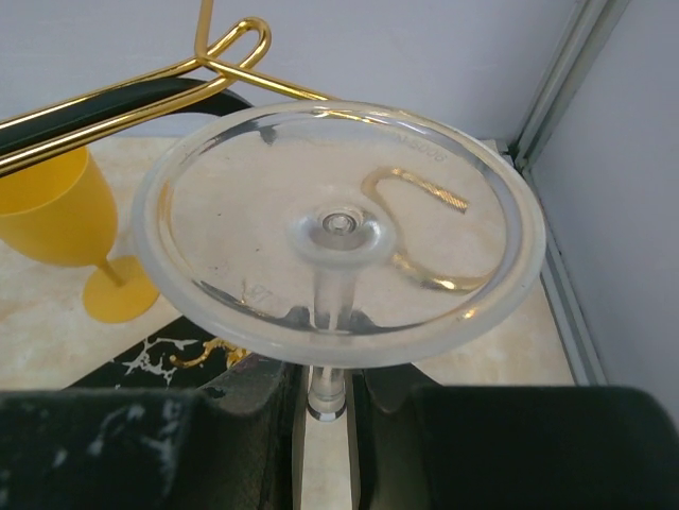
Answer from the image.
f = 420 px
Prompt: From this vantage point, how far off is pixel (x=453, y=82)?
A. 4.8 in
B. 9.7 in
C. 40.4 in
D. 19.8 in
Response: D.

Prompt: Report the depth value at pixel (x=649, y=390).
A. 57.9 in
B. 28.9 in
C. 14.4 in
Response: C.

Prompt: How far away from the viewer does pixel (x=190, y=494) sit?
A. 5.0 in
B. 0.7 in
C. 2.5 in
D. 1.3 in
Response: D.

Prompt: distance from camera to pixel (x=229, y=171)?
A. 5.3 in
B. 10.1 in
C. 19.5 in
Response: A.

Prompt: Has pixel (x=676, y=274) got more than 19 in of space between it and the camera?
A. No
B. Yes
Response: A.

Prompt: camera-to-pixel (x=550, y=354) minus camera-to-pixel (x=381, y=401)?
A. 8.1 in
B. 12.4 in
C. 5.3 in
Response: B.

